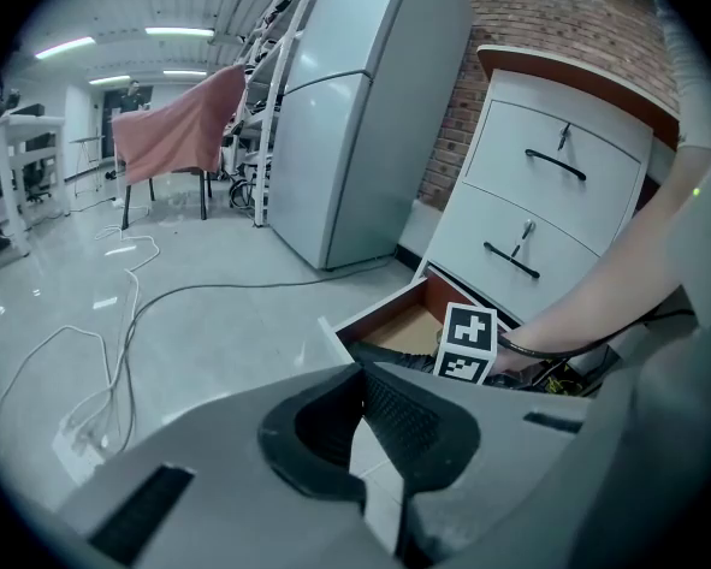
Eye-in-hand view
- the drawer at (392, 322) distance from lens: 18.2 in.
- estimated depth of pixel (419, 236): 36.2 in.
